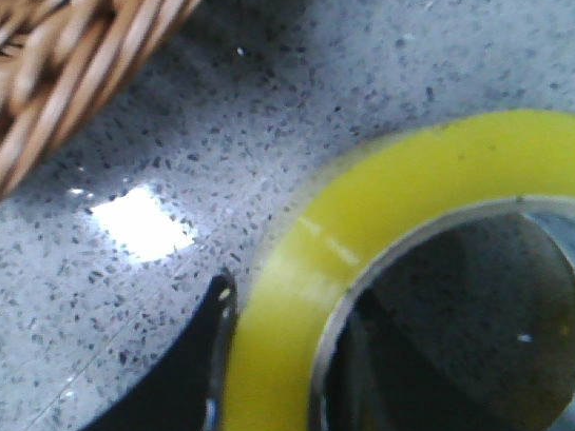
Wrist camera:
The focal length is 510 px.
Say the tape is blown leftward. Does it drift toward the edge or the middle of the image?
the middle
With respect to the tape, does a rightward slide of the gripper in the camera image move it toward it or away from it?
toward it
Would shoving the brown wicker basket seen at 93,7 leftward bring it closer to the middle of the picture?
no
